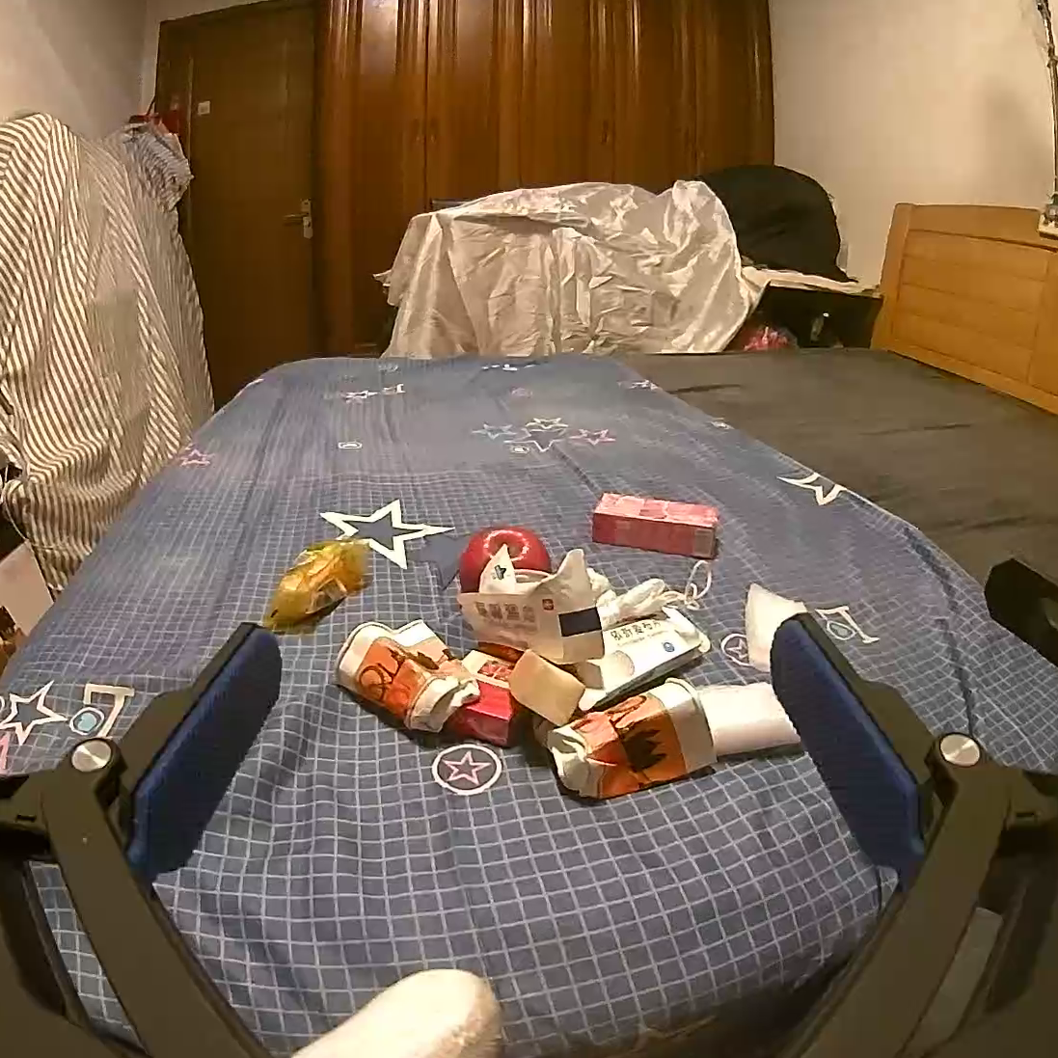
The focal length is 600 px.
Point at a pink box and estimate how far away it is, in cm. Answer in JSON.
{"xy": [621, 521], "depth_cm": 59.9}
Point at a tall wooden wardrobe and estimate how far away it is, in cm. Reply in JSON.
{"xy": [476, 60], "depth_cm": 185.3}
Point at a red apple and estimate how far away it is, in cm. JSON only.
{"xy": [535, 556], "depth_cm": 48.1}
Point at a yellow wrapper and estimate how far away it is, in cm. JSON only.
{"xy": [332, 569], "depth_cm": 47.0}
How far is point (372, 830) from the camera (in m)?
0.262
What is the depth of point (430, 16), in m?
1.749
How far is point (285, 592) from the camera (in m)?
0.434
